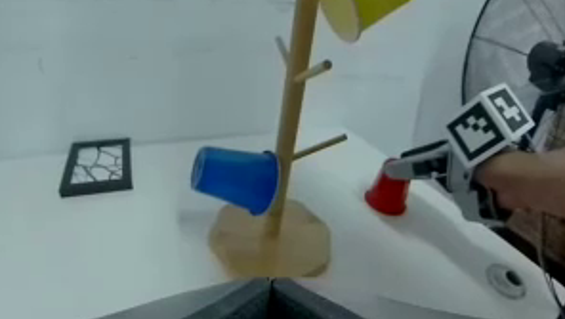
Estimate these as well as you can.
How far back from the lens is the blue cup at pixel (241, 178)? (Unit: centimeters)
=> ~29 cm
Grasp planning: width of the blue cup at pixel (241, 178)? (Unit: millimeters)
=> ~53 mm
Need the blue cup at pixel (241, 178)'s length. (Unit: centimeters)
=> ~9 cm
